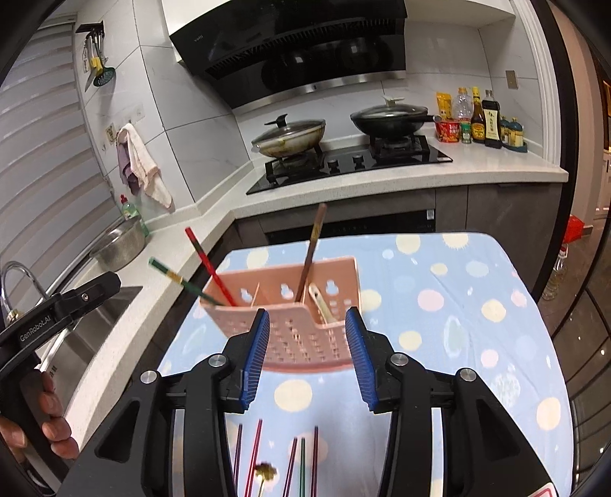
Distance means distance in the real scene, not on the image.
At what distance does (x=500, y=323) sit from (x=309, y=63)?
3.688ft

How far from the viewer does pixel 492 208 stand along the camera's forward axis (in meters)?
0.615

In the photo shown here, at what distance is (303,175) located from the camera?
2.750 feet

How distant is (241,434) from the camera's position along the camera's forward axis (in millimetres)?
242

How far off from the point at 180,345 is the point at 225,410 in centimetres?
42.0

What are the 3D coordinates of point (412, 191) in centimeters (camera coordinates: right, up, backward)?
(32.0, 19.9, -65.0)

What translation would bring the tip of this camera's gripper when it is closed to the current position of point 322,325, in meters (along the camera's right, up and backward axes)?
(0.015, -0.037, -0.116)

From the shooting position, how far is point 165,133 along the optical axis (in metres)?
0.632

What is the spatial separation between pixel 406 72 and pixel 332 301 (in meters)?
1.187

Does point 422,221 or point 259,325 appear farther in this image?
point 422,221

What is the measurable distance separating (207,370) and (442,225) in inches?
32.10

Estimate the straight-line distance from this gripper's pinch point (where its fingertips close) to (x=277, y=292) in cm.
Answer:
18.1

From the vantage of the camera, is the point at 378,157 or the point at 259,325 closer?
the point at 259,325

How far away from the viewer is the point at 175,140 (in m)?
0.682

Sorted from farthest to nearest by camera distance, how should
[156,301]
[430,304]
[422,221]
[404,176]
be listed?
[422,221], [404,176], [156,301], [430,304]

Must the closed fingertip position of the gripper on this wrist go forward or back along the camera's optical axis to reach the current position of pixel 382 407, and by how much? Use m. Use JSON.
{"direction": "back", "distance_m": 0.067}

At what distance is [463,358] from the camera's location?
0.815 ft

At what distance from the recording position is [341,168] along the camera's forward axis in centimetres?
80.7

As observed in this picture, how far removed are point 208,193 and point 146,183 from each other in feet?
0.850

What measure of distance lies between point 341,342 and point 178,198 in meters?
0.810

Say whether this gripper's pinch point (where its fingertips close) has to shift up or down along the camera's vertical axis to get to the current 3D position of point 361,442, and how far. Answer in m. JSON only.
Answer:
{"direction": "down", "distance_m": 0.178}

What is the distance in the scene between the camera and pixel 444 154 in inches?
27.34

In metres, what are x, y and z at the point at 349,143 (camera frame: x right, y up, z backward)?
(0.214, 0.578, -1.093)

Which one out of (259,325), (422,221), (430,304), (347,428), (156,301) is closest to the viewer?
(259,325)

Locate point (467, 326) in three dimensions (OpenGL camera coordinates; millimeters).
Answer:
(240, -103, -284)

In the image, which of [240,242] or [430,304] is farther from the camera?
[240,242]

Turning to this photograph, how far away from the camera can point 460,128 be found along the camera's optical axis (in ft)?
2.623
